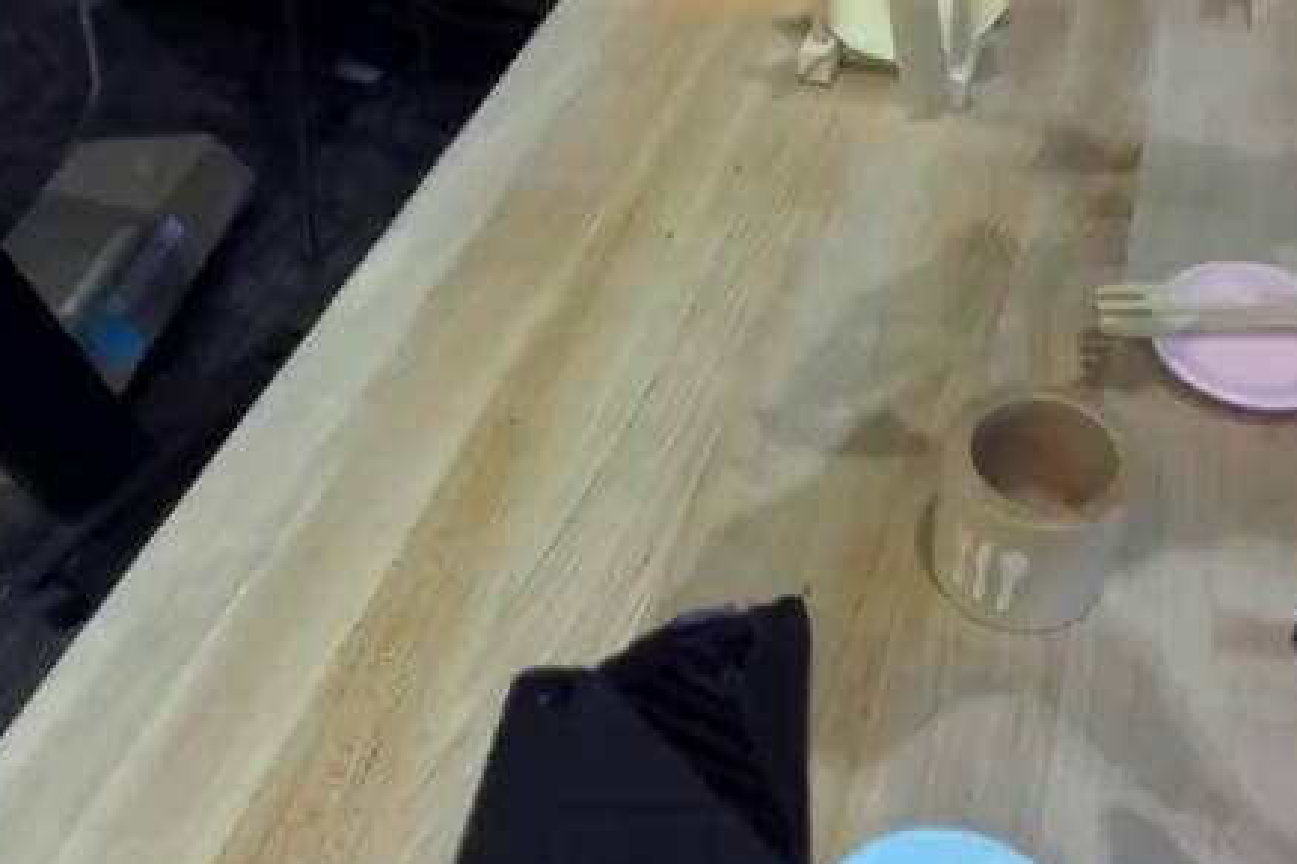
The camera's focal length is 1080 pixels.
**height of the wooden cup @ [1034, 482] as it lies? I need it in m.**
0.058 m

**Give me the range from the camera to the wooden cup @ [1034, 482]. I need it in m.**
0.353 m

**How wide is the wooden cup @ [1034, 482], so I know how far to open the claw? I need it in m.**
0.053 m

